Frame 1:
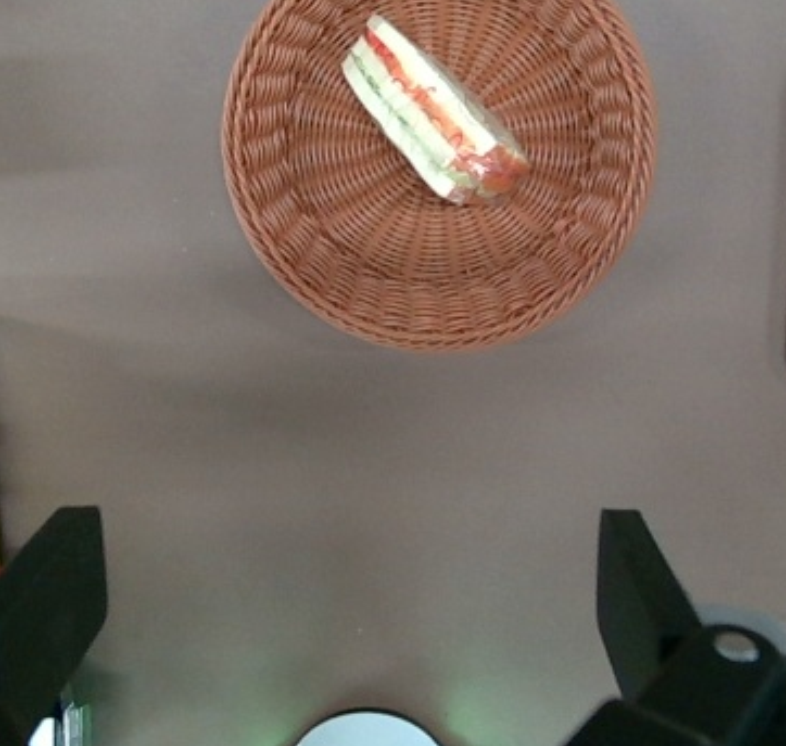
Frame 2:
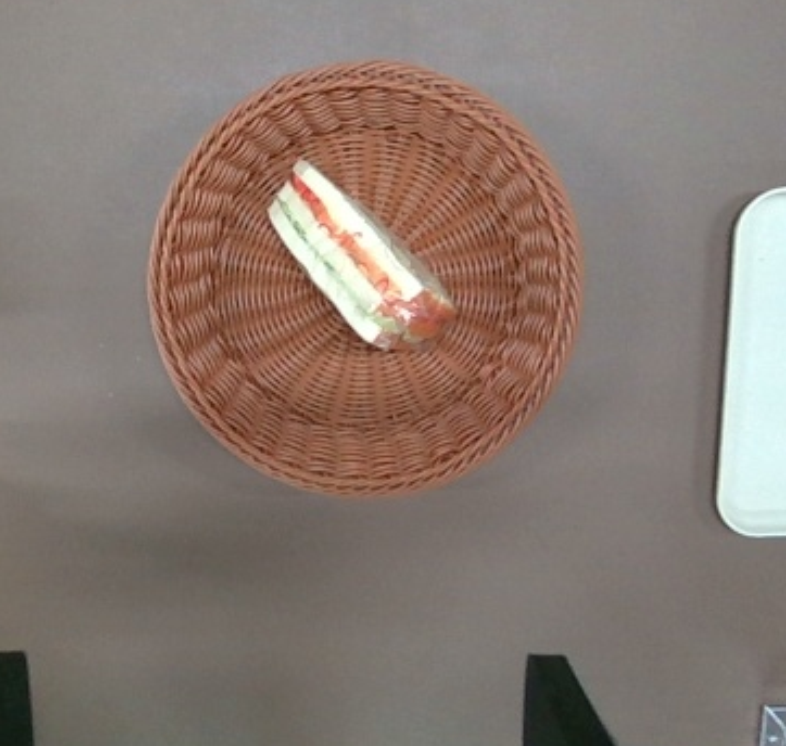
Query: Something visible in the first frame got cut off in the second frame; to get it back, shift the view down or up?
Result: Down
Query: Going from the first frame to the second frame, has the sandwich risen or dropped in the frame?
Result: Dropped
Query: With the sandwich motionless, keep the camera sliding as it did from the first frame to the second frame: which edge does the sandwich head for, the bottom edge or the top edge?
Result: The bottom edge
